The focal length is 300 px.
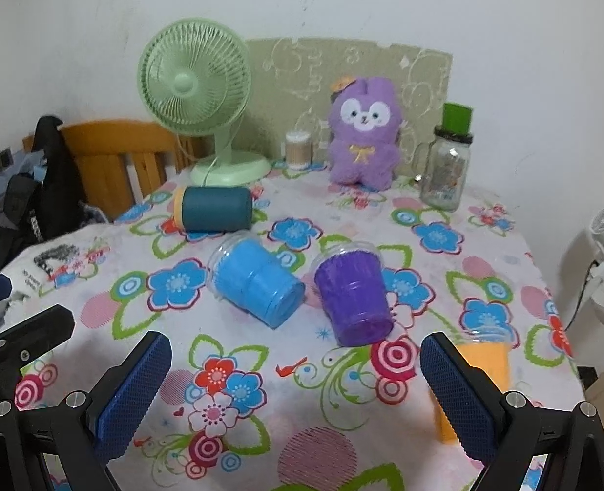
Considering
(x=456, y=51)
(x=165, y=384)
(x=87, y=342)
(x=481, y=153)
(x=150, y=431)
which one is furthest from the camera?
(x=481, y=153)

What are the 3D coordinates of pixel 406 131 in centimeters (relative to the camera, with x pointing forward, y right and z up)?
(57.3, 22.0, 24.0)

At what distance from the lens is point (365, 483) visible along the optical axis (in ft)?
0.543

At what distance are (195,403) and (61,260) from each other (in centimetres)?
52.2

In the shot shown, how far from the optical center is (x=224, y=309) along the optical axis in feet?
1.021

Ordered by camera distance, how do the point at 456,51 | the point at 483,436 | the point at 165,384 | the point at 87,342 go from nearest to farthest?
the point at 483,436 → the point at 165,384 → the point at 87,342 → the point at 456,51

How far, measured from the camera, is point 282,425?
207 mm

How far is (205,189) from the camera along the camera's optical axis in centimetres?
41.4

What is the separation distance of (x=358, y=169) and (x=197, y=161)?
1.170 feet

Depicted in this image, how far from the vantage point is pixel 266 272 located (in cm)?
27.4

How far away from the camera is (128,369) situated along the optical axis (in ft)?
0.261

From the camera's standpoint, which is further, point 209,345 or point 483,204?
point 483,204

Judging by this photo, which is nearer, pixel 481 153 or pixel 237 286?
pixel 237 286

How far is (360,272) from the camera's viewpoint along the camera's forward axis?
0.268m

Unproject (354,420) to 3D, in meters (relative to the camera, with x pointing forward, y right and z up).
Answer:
(0.211, 0.043, -0.141)

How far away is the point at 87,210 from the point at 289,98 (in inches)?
32.13

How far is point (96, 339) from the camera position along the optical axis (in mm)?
263

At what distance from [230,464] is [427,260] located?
0.333m

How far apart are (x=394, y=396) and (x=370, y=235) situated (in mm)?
248

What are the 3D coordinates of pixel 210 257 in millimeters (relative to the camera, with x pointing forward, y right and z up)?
(385, -121, -16)

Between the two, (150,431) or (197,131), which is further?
(197,131)

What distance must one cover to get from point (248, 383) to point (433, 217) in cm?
39.6

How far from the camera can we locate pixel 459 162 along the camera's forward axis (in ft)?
1.448
